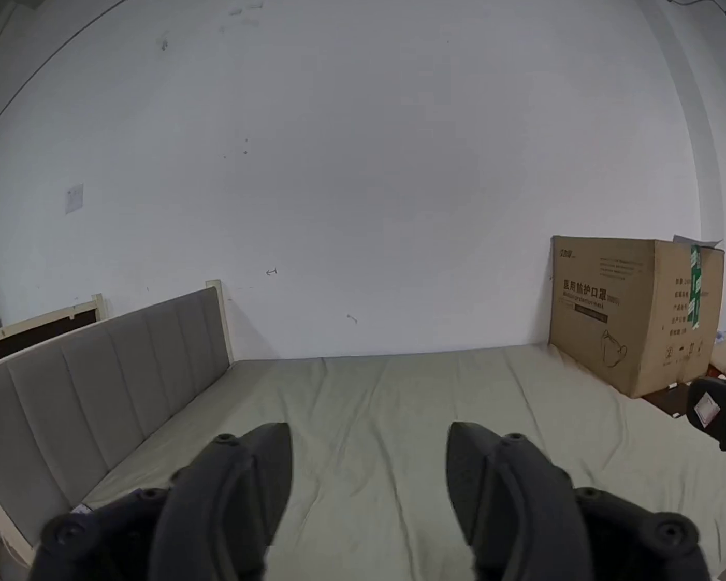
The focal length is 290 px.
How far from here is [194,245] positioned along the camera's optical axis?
1.225 m

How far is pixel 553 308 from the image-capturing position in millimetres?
1172

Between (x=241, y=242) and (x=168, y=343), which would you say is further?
(x=241, y=242)

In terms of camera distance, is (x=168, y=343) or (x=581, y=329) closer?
(x=168, y=343)

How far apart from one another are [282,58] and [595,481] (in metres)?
1.840

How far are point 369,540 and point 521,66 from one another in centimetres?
180.3

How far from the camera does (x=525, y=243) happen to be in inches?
45.96

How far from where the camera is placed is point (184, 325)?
3.025 ft

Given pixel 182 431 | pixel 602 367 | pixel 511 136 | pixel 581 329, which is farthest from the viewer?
pixel 511 136

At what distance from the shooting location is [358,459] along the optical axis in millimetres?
594

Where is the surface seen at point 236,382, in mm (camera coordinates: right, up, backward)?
(-487, -350, -1026)

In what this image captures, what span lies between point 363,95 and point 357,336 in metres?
1.052

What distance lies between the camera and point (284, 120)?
1.128m

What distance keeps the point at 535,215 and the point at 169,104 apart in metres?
1.875

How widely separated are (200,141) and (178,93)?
1.203ft

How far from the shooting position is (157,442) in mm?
620

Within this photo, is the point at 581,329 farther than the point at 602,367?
Yes

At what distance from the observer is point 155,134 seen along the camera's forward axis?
44.97 inches

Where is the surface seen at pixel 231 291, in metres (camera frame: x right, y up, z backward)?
(-0.595, -0.002, -1.249)

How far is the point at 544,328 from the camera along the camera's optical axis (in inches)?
47.81

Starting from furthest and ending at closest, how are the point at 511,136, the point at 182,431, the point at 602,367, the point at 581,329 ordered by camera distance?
the point at 511,136 → the point at 581,329 → the point at 602,367 → the point at 182,431

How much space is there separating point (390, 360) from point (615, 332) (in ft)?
2.856

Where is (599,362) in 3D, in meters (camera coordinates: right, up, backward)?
(0.862, -0.253, -0.826)
